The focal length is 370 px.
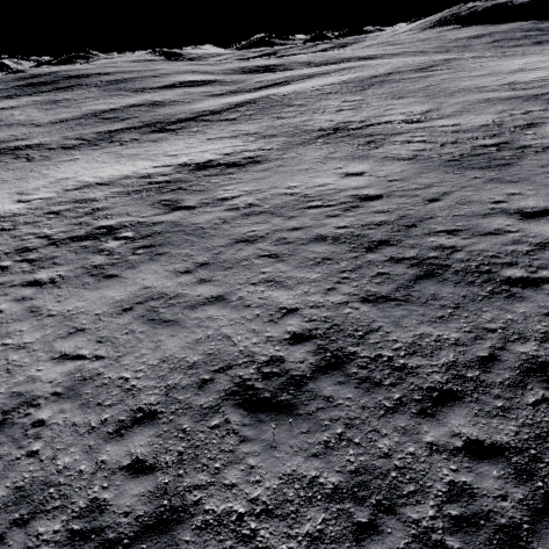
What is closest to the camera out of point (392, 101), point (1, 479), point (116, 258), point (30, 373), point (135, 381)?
point (1, 479)

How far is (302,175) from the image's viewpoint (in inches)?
727

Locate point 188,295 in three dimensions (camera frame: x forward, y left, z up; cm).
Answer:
(1090, 249, -62)

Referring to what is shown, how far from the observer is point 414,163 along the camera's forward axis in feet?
55.3

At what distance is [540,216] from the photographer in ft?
36.8

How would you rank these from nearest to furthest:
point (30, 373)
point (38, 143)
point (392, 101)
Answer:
1. point (30, 373)
2. point (392, 101)
3. point (38, 143)

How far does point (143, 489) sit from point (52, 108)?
217 feet

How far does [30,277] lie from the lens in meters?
13.4

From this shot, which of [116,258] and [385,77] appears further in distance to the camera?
[385,77]

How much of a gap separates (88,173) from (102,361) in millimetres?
21069

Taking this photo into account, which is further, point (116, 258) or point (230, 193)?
point (230, 193)

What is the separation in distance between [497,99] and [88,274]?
86.5ft

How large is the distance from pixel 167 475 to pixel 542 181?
14716 millimetres

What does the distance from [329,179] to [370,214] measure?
180 inches

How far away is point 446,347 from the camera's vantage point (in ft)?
25.5

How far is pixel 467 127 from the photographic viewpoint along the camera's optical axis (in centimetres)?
1988

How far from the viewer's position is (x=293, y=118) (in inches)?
1193

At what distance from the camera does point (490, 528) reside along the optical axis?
5.07 m

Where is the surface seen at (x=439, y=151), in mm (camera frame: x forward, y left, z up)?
(17520, -7816, 5804)

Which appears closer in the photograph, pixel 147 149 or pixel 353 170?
pixel 353 170

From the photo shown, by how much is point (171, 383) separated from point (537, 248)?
10077 millimetres

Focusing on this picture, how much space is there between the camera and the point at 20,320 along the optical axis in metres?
11.0

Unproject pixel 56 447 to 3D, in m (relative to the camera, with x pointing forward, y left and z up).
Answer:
(7.15, 4.18, -3.32)
